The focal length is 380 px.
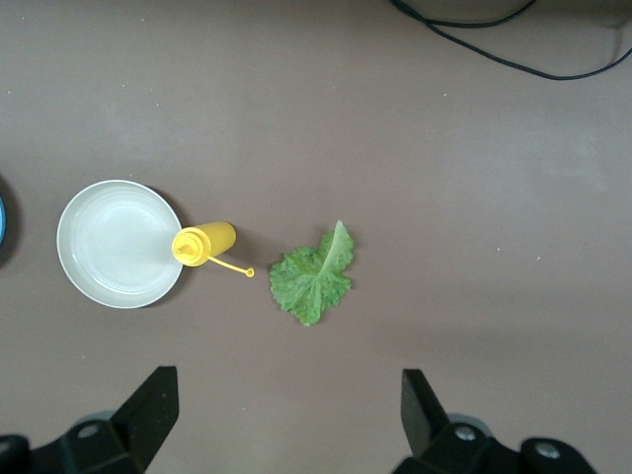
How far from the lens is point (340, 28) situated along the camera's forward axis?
0.559m

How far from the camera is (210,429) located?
0.640m

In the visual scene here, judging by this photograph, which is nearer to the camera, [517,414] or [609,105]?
[609,105]

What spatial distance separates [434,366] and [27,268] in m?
0.678

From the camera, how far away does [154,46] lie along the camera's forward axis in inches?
22.32

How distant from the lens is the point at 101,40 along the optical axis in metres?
0.567

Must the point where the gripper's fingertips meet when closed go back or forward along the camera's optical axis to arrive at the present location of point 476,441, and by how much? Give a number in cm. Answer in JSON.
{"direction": "back", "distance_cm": 6.3}

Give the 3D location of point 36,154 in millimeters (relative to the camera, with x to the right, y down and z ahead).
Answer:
(-440, -131, 590)

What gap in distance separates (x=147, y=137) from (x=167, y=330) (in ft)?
1.007

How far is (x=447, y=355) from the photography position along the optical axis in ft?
2.022

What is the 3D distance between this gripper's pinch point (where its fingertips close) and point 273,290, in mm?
446

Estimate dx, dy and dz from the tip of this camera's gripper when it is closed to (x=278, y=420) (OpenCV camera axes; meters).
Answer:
(-0.055, 0.244, 0.472)

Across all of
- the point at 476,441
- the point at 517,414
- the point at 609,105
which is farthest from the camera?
the point at 517,414

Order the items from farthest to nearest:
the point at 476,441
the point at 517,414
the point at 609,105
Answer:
the point at 517,414, the point at 609,105, the point at 476,441

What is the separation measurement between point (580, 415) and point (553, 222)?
326 mm

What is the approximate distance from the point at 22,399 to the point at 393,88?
790 millimetres

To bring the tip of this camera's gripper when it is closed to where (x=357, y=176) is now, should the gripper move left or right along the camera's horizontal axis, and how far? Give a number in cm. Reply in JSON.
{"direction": "right", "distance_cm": 7.1}

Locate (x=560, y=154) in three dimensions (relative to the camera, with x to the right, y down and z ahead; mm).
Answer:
(367, -128, 575)

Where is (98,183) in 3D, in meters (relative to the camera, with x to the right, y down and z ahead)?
(-0.332, -0.084, 0.573)

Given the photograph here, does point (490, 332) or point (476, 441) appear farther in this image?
point (490, 332)

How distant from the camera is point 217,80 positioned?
0.571 meters

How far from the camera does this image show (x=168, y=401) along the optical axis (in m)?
0.142

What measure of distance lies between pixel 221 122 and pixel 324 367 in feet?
1.376

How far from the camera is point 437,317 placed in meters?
0.609

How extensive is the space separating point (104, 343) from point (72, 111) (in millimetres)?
372

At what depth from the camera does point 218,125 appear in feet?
1.900
